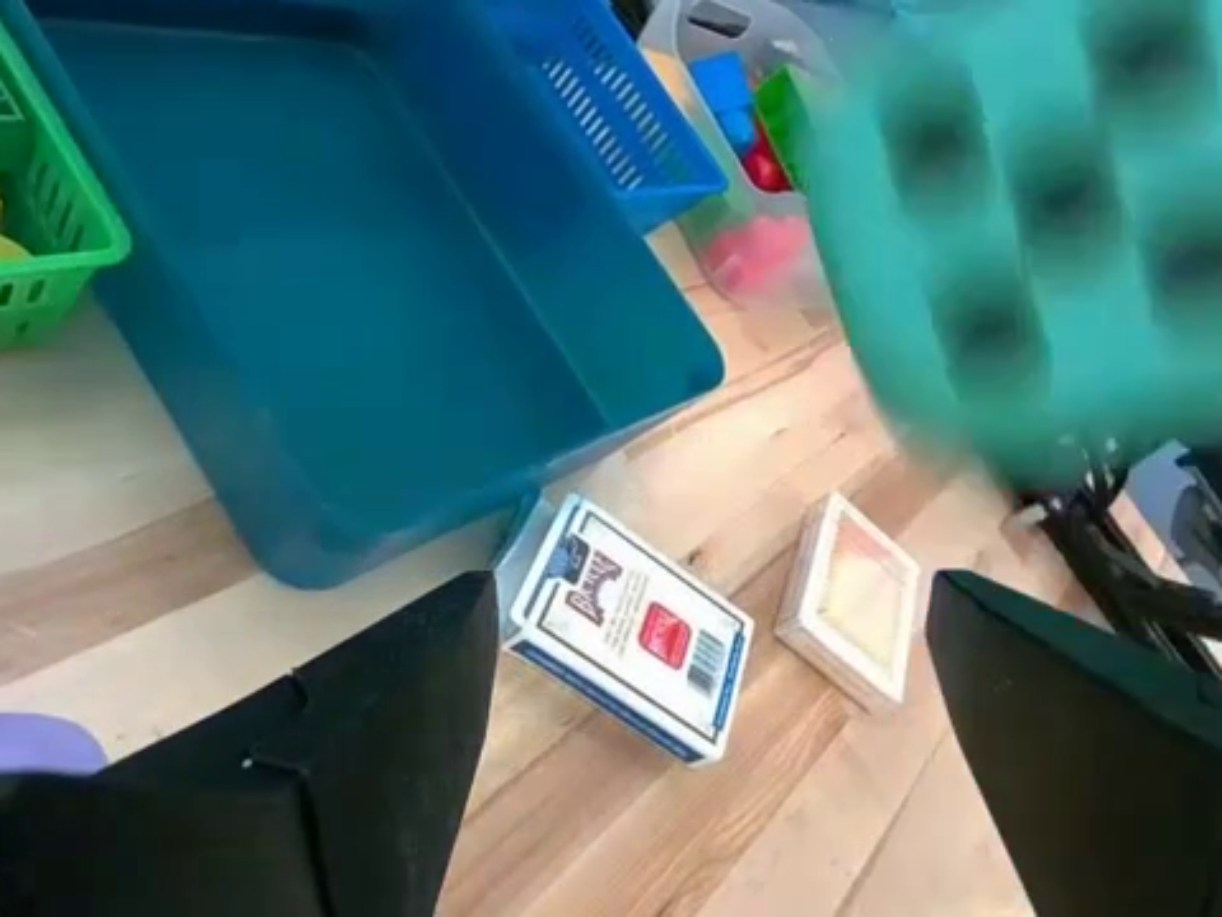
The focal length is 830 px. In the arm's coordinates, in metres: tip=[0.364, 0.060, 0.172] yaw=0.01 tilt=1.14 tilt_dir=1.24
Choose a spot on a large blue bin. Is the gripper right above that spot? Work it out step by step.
Large blue bin: at (395, 304)
Where the gripper would land: (301, 871)
Offset right in the image ≈ -0.021 m (as if seen from straight overhead; perspective puts the point's pixel right of the landing spot)
Offset up in the image ≈ 0.211 m
Image right, in the arm's axes = (cos(yaw), sin(yaw)) = (cos(0.01), sin(0.01)) = (1.000, 0.010)
Image up, in the arm's axes = (-sin(yaw), cos(yaw)) = (-0.010, 1.000)
Move = offset right × image right + offset up × image up = -0.021 × (1.000, 0.010) + 0.211 × (-0.010, 1.000) = (-0.023, 0.211) m
Target = tip + move = (0.364, 0.060) + (-0.023, 0.211) = (0.341, 0.271) m
Distance to move = √((-0.023)² + 0.211²) = 0.212 m
Lined up (within 0.02 m)? 0.212 ≥ 0.02, so no
